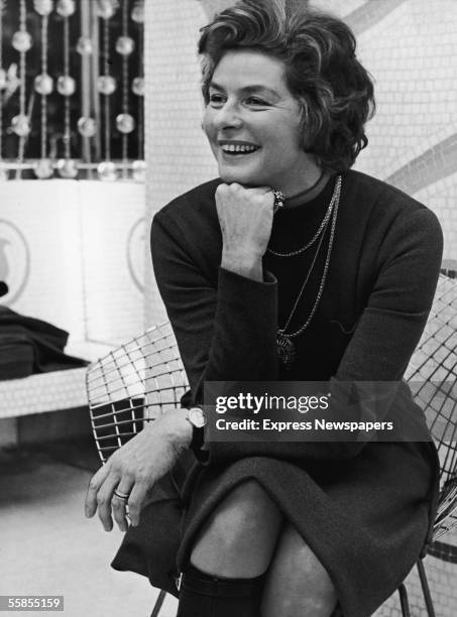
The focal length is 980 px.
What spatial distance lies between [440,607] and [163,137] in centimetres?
163

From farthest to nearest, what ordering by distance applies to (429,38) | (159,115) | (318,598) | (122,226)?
(122,226) → (159,115) → (429,38) → (318,598)

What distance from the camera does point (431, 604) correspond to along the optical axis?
199 cm

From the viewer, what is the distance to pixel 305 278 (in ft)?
6.31

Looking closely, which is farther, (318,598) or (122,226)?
(122,226)

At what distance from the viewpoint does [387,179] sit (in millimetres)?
2527

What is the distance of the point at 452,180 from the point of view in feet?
7.88

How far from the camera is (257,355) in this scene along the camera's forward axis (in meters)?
1.79

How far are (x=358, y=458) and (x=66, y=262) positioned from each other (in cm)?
271

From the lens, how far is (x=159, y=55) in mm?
3123

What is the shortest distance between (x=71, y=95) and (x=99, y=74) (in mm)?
197

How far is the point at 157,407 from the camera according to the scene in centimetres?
316

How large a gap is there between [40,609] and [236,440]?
3.93ft

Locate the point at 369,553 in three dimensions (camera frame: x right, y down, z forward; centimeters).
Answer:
(24, 41, 164)

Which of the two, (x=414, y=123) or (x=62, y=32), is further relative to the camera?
(x=62, y=32)

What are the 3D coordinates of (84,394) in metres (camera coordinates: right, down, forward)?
(-0.56, 0.33, 3.80)

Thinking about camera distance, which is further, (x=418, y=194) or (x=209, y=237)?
(x=418, y=194)

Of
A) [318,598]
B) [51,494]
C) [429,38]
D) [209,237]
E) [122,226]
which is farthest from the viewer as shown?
[122,226]

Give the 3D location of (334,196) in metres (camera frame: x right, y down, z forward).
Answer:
(0.21, -0.23, 1.96)

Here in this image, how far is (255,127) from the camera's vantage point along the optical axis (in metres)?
1.86

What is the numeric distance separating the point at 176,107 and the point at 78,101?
197cm

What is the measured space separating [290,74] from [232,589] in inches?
37.4

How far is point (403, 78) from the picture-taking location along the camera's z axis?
243 cm
